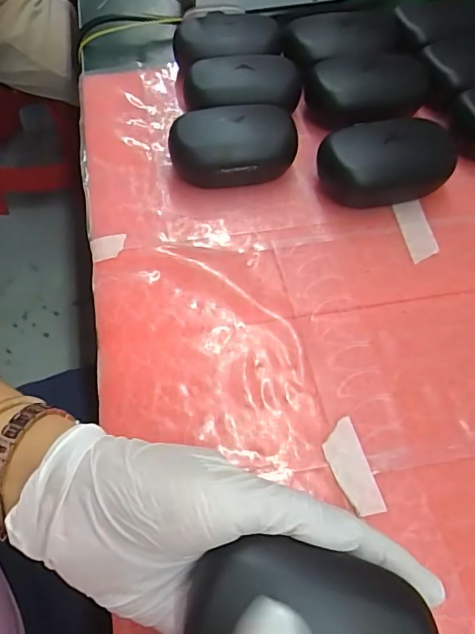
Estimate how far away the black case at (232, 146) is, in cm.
34.1
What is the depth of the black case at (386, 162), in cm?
32.8
